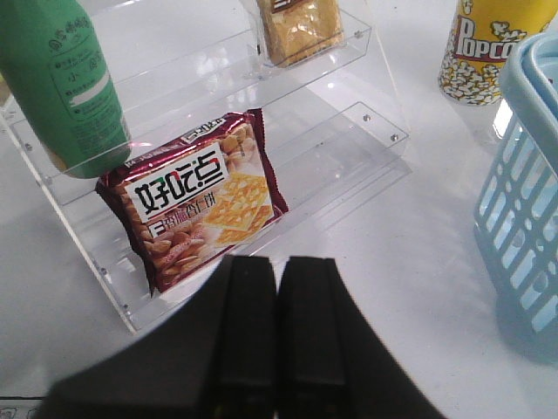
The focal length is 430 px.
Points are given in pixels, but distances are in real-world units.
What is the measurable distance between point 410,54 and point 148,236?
0.49 m

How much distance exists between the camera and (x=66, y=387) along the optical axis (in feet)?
0.21

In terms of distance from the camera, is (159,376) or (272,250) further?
(272,250)

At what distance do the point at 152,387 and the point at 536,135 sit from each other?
29.0 cm

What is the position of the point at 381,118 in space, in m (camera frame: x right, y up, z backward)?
(0.131, 0.092, -0.551)

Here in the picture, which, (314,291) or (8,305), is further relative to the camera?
(8,305)

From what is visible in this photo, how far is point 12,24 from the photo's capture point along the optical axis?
0.25m

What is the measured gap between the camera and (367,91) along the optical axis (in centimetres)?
58.7

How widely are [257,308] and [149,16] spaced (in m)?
0.72

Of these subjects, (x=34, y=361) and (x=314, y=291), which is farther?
(x=34, y=361)

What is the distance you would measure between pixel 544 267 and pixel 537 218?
1.44 inches

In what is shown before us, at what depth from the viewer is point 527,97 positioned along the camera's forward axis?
28.9 centimetres

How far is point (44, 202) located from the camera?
46.1 centimetres

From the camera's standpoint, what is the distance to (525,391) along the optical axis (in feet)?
1.12

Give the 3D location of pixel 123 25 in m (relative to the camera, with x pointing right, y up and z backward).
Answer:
(-0.250, 0.263, -0.690)

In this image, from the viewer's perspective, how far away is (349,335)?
83 millimetres

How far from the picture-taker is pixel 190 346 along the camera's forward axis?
0.247 ft

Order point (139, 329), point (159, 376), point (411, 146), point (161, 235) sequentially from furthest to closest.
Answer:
point (411, 146) → point (139, 329) → point (161, 235) → point (159, 376)

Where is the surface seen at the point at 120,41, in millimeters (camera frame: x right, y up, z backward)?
(-245, 229, -663)

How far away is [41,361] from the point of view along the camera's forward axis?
0.35m

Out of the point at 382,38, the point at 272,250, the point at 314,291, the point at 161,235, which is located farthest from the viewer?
the point at 382,38

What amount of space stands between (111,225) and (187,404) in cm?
41.0

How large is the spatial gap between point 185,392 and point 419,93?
22.81 inches
